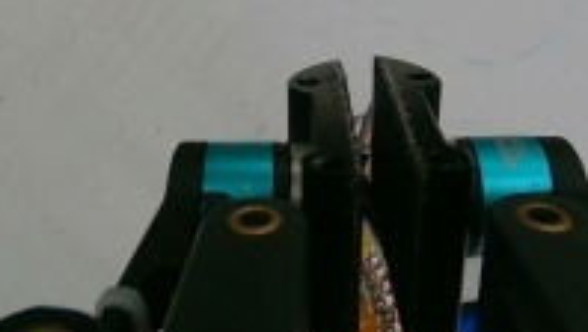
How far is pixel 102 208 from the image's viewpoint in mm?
271

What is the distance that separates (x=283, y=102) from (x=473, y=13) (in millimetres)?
95

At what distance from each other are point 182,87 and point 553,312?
0.246 m

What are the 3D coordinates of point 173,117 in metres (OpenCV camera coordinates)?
(-0.053, -0.022, 0.283)

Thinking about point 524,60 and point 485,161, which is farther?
point 524,60

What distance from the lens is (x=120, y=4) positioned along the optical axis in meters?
0.310

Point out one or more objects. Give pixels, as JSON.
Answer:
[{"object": "chain", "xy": [378, 294]}]

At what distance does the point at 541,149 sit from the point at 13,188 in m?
0.247

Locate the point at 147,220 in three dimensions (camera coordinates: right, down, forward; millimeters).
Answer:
(-60, 22, 267)

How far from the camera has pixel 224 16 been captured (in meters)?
0.300

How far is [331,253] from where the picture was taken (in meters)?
0.085

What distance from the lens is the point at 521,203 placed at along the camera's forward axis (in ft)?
0.242

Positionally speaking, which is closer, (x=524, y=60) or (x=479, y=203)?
(x=479, y=203)

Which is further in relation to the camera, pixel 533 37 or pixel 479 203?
pixel 533 37

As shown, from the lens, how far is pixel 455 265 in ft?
0.281

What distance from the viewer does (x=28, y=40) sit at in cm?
30.8

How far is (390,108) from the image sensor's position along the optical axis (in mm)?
96
